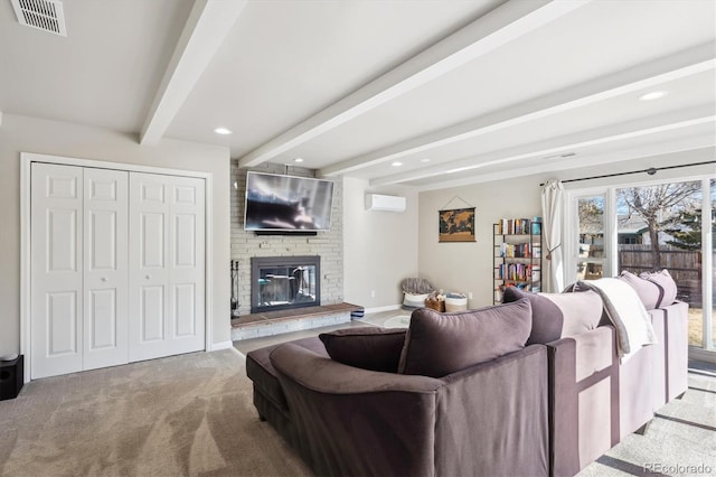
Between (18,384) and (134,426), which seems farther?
(18,384)

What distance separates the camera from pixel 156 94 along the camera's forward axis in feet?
9.05

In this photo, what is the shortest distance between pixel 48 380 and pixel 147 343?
2.62 feet

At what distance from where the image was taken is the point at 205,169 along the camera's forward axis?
4.12 m

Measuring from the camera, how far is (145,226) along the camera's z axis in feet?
12.4

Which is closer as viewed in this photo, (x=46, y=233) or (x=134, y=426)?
(x=134, y=426)

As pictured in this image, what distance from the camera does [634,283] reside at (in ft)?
8.40

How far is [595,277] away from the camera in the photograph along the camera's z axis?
4.81 metres

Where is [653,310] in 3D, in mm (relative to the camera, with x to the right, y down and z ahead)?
(2070, 505, 2557)

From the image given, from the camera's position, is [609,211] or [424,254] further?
[424,254]

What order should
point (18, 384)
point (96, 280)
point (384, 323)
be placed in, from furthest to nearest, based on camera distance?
point (384, 323) > point (96, 280) > point (18, 384)

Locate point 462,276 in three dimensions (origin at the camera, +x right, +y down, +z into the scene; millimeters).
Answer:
(1823, 653, 6371)

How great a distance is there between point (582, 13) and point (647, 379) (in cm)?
223

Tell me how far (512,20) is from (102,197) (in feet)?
12.3

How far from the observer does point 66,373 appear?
3.39 m

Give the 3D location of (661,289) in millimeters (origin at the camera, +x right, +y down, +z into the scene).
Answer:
(2258, 378, 2717)

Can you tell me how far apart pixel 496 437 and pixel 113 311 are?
3667 millimetres

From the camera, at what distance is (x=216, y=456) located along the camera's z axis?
209cm

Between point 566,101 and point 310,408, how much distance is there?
2.63 meters

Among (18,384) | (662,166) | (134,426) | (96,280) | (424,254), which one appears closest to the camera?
(134,426)

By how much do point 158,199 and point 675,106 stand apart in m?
4.82

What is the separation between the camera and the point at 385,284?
668 centimetres

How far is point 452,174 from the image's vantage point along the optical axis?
6.06 metres
